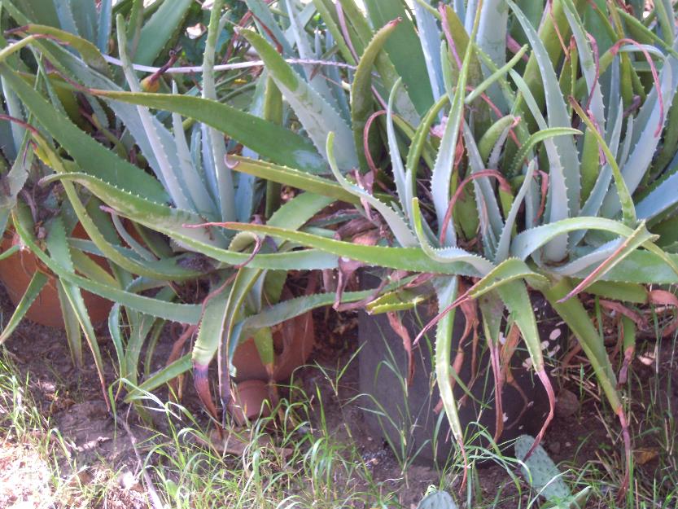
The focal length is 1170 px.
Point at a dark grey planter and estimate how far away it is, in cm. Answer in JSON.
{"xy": [423, 395], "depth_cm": 184.7}
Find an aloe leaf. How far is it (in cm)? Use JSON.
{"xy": [194, 236], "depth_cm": 177.8}
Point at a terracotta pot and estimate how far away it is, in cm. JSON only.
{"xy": [285, 349], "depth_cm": 197.3}
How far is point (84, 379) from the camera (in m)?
2.157
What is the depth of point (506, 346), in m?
1.665
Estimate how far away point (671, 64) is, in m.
1.649
